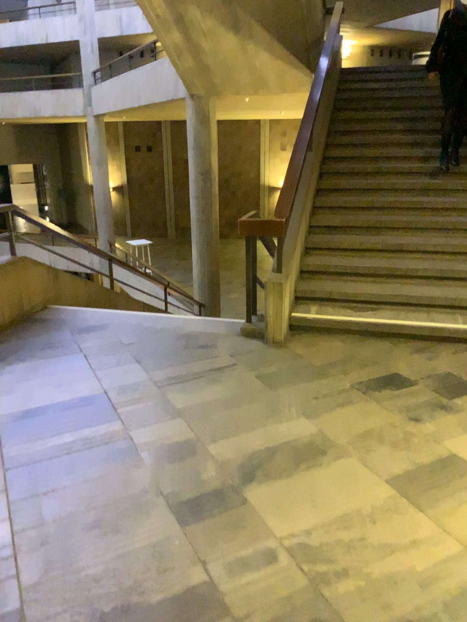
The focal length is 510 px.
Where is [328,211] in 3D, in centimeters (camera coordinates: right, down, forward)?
(91, -88, 490)

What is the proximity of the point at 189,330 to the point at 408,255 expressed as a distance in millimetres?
2048

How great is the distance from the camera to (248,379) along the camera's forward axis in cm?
333

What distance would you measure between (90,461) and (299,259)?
2.72 metres

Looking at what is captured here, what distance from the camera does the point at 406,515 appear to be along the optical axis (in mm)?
2104

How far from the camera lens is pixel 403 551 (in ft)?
6.29

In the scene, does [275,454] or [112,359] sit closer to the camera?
[275,454]

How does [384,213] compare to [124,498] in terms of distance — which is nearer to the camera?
[124,498]

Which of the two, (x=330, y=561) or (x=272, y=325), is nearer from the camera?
(x=330, y=561)

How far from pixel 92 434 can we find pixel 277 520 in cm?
112

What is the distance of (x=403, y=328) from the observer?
3.99 m

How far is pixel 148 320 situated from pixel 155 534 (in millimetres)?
2511

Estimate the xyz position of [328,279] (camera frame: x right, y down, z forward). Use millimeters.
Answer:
(827, -214, 4441)

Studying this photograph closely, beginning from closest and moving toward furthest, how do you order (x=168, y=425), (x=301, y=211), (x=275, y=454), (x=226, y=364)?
1. (x=275, y=454)
2. (x=168, y=425)
3. (x=226, y=364)
4. (x=301, y=211)

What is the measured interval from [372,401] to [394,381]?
0.33 meters

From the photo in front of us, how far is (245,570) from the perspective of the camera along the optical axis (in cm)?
184

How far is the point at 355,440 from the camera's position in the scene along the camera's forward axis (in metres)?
2.63

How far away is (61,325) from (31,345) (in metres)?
0.44

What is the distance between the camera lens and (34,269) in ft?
15.0

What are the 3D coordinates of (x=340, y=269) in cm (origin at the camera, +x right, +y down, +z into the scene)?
(94, -30, 450)

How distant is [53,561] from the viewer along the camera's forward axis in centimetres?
189

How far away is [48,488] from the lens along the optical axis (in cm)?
228

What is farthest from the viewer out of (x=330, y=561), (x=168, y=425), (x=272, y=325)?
(x=272, y=325)
